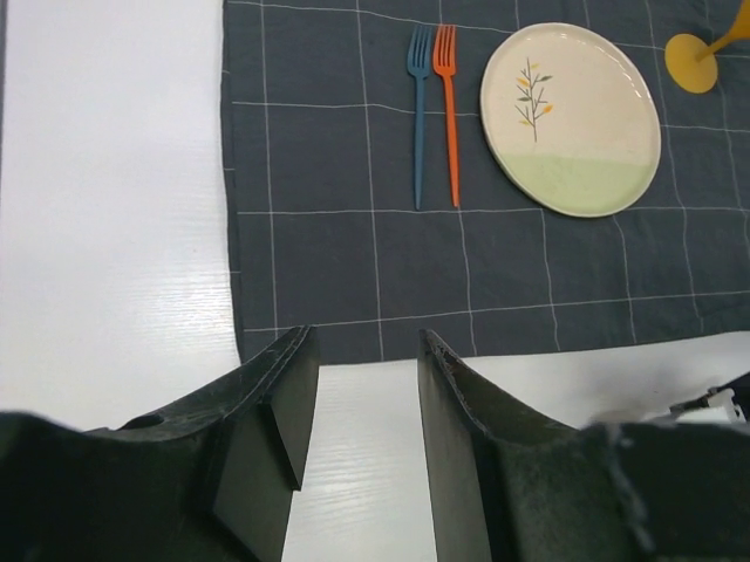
Check whether the plate near <568, 111> lies right of the TCP. (yes/no)
Yes
Project the fingertip-to-blue fork near <420, 47> vector onto the approach axis: how long is it?
37.8 centimetres
How far must the arm move sideways so the gripper is aligned with the orange fork near <443, 55>?
Right by 6.2 centimetres
Under 50 centimetres from my fingertips to the placemat near <506, 275>? (yes/no)
Yes
Does the TCP fall short of the plate near <568, 111> after 65 centimetres along its heading? (yes/no)
No
Is the closest approach of the TCP's axis to the blue fork near <420, 47> within 3 centimetres? (yes/no)
No
